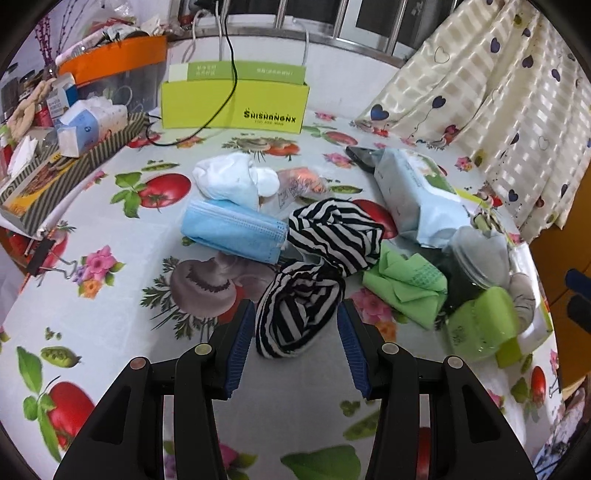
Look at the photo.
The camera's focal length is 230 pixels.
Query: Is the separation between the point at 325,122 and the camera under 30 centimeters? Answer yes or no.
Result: no
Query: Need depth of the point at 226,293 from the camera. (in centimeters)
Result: 15.9 centimeters
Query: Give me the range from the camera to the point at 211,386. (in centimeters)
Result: 6.2 centimeters
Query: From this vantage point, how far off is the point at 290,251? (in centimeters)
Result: 18.4 centimeters
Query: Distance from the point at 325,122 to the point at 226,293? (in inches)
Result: 18.5 inches
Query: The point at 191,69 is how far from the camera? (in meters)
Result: 0.268 meters
